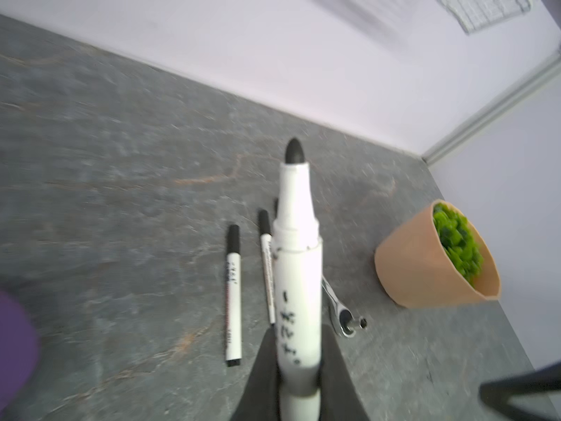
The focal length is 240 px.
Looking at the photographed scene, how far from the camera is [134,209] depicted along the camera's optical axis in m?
0.259

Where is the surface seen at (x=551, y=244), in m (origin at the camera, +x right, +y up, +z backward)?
(0.614, -0.071, -0.506)

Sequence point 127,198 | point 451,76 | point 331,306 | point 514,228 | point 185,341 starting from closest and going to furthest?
point 185,341
point 127,198
point 331,306
point 451,76
point 514,228

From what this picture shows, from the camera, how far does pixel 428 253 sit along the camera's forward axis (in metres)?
0.296

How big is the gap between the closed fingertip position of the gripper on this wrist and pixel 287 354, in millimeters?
36

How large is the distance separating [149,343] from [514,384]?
0.888 feet

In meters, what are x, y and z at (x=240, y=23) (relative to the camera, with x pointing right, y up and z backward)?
(-0.060, 0.271, -0.366)

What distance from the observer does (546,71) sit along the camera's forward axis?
0.545 metres

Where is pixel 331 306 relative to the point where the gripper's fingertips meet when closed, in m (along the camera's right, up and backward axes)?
(0.063, -0.067, -0.212)

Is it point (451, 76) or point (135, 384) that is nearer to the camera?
point (135, 384)

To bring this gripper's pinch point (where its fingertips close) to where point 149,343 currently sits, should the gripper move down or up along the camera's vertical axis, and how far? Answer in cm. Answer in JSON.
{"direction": "down", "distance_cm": 5.9}

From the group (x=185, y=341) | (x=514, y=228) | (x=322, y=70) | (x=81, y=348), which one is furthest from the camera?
(x=514, y=228)

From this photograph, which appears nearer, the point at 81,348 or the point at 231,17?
the point at 81,348

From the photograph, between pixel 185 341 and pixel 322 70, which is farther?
pixel 322 70

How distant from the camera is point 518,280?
539mm

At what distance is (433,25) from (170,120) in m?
0.495

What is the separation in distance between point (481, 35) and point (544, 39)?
187 millimetres

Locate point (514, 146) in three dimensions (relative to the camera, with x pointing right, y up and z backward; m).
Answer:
(0.614, 0.158, -0.588)

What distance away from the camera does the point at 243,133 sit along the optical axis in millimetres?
392

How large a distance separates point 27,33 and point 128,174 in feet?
0.687

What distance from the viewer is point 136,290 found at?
0.744 ft

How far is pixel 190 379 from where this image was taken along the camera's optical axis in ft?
0.705

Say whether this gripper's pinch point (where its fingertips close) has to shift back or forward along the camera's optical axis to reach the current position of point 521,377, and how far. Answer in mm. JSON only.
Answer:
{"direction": "forward", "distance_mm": 47}

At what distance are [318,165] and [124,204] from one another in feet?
1.034

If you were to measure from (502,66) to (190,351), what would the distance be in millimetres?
821

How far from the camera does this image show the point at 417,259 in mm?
310

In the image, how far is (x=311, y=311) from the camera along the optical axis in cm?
6.0
